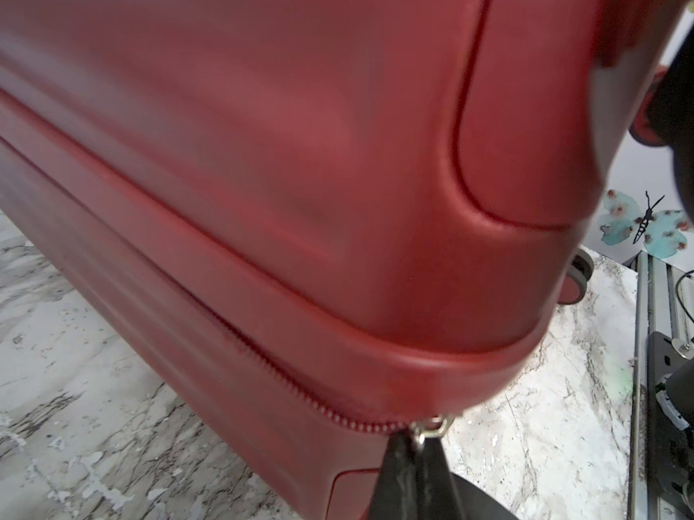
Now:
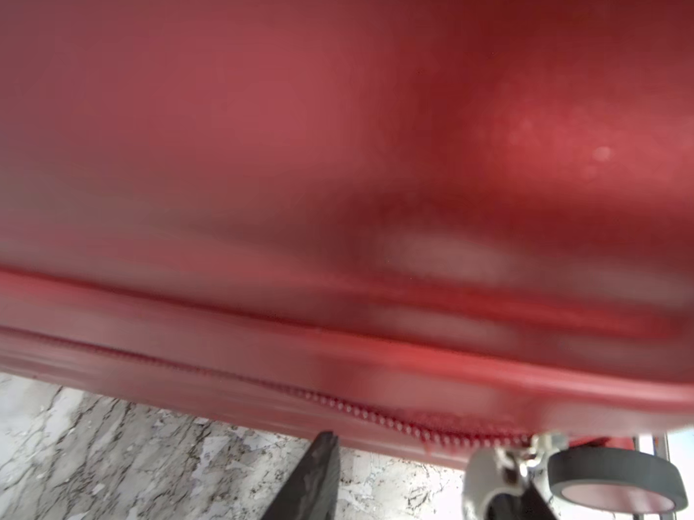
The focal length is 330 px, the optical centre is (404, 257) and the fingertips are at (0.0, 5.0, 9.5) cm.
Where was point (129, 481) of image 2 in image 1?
[200, 472]
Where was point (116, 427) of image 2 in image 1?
[198, 425]
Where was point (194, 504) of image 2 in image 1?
[245, 506]
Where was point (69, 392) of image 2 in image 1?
[168, 388]
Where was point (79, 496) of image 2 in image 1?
[163, 473]
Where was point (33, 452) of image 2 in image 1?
[136, 429]
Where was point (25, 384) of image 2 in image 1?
[140, 373]
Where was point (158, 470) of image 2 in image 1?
[223, 469]
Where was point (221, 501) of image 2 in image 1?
[267, 510]
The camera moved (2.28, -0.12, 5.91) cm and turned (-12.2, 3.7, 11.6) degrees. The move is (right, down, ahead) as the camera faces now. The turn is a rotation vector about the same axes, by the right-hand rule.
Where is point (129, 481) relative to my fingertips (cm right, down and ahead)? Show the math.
Same point in image 1: (200, 472)
Lens distortion: small
Corrected for the turn = (200, 472) rotated by (12.2, -3.7, -11.6) degrees = (233, 423)
Parallax in x = 233 − 129 = 104 px
Pixels from centre = 233 − 404 = -171 px
Depth = (focal length × move right − pixels from centre × move ahead) ÷ parallax = (330 × 2.28 − (-171) × 5.91) ÷ 104 = (752.4 − (-1010.61)) ÷ 104 = 1763.01 ÷ 104 = 17.0 cm
Right of the camera ≈ -14.3 cm
Down from the camera ≈ 10.9 cm
From the fingertips = (right, down, depth) − fingertips = (-14.3, 10.9, 17.0) − (0.0, 5.0, 9.5) = (-14.3, 5.9, 7.5) cm
Would the fingertips close on that exact spot? no
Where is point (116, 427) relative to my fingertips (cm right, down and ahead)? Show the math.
Same point in image 1: (198, 425)
Lens distortion: small
Corrected for the turn = (198, 425) rotated by (12.2, -3.7, -11.6) degrees = (218, 386)
Parallax in x = 218 − 116 = 102 px
Pixels from centre = 218 − 404 = -186 px
Depth = (focal length × move right − pixels from centre × move ahead) ÷ parallax = (330 × 2.28 − (-186) × 5.91) ÷ 102 = (752.4 − (-1099.26)) ÷ 102 = 1851.66 ÷ 102 = 18.2 cm
Right of the camera ≈ -16.0 cm
Down from the camera ≈ 8.8 cm
From the fingertips = (right, down, depth) − fingertips = (-16.0, 8.8, 18.2) − (0.0, 5.0, 9.5) = (-16.0, 3.8, 8.7) cm
Would the fingertips close on that exact spot? no
